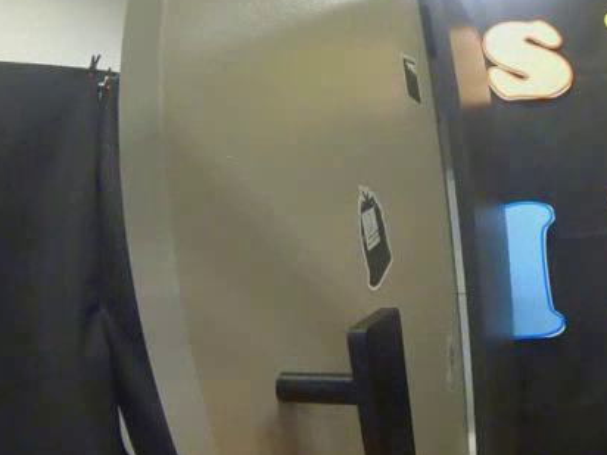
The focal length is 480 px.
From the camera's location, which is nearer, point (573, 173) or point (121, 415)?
point (573, 173)

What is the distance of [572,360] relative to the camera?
77.7 centimetres

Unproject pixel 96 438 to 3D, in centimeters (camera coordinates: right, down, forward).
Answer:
(-58.7, 59.4, 106.0)

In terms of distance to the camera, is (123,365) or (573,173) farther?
(123,365)

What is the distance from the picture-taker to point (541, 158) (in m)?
0.846

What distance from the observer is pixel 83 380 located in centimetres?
107.7

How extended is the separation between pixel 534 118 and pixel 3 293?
1.266 meters

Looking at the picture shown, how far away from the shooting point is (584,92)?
2.701ft

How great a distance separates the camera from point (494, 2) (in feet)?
2.959

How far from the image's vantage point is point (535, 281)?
810mm

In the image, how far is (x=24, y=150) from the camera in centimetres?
103.6

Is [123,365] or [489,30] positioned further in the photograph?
[123,365]

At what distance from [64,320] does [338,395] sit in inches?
45.63

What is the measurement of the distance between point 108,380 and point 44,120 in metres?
0.788

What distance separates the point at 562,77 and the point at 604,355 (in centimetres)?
66.9

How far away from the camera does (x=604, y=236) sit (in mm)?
782

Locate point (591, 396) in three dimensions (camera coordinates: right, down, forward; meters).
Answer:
(0.572, 0.372, 0.752)

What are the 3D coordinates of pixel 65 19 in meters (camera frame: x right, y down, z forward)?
(-0.770, -0.764, 1.207)

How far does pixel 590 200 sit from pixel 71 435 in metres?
1.375

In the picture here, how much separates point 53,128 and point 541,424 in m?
1.404

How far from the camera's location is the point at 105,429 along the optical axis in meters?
1.086
